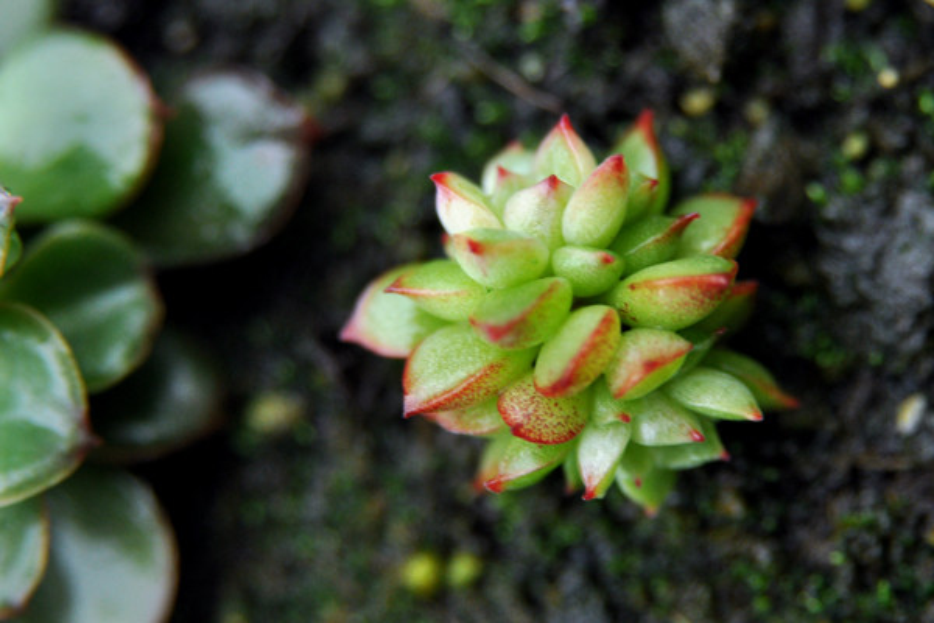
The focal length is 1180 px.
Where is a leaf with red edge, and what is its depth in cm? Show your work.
Pixel: (458, 371)
Edges: (402, 385), (534, 352)
Span in the image = √((534 − 402)² + (385 − 352)²) = 136 px
True span ≈ 1.1 cm
Depth = focal length × true span / span in the image = 1180 × 1.1 / 136 = 9.5 cm
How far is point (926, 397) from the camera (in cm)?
11.4
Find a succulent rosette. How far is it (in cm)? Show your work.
Pixel: (575, 320)
Edges: (385, 273), (793, 397)
Span in the image = √((793 − 385)² + (397 − 273)²) = 426 px
True span ≈ 3.6 cm
Depth = focal length × true span / span in the image = 1180 × 3.6 / 426 = 10.0 cm
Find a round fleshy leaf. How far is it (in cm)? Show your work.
Pixel: (221, 170)
Edges: (161, 263), (276, 89)
Span in the image = √((276 − 161)² + (263 − 89)²) = 209 px
True span ≈ 2.4 cm
Depth = focal length × true span / span in the image = 1180 × 2.4 / 209 = 13.6 cm
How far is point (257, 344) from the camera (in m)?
0.14
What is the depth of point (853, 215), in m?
0.12
